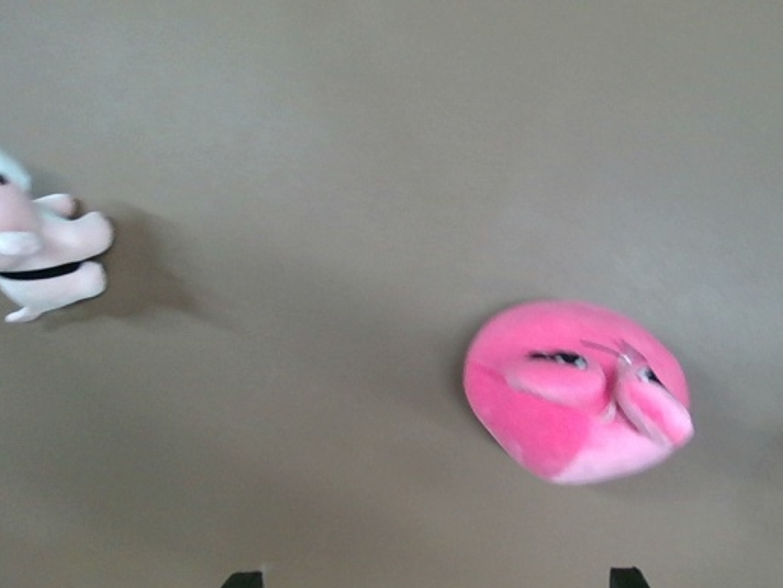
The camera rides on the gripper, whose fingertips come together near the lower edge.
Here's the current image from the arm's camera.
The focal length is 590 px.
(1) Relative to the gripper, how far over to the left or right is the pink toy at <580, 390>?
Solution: 8.4 centimeters right.
